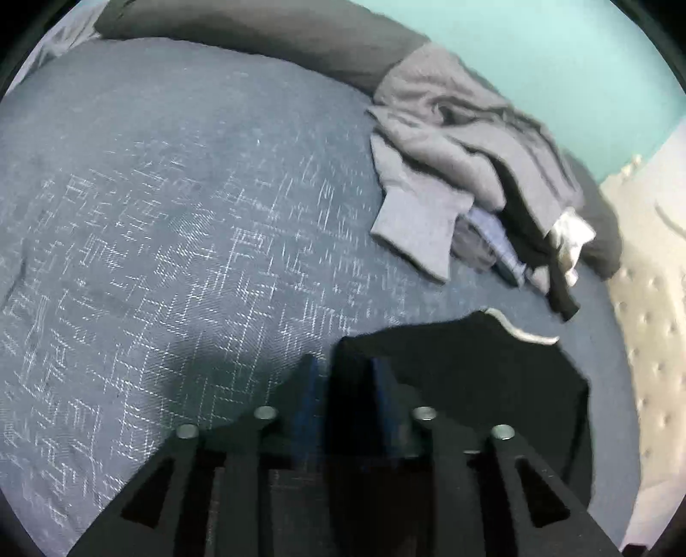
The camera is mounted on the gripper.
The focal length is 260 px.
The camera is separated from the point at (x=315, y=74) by 32.5 cm.
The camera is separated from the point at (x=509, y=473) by 4.8 cm.
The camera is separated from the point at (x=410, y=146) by 25.5 cm.
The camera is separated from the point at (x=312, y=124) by 23.6 cm.
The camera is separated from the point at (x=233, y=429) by 6.8 cm.
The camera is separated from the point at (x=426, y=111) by 33.0 cm.
